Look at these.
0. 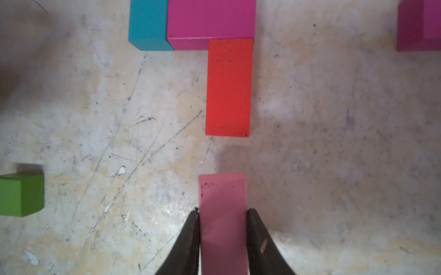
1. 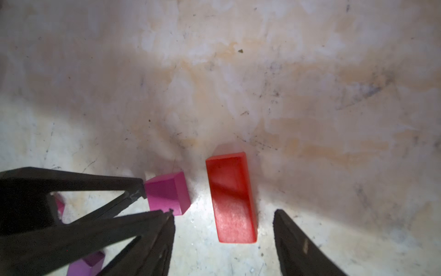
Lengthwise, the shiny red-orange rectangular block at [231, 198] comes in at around 6.3 centimetres.
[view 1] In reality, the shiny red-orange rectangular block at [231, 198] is 3.0 centimetres wide.
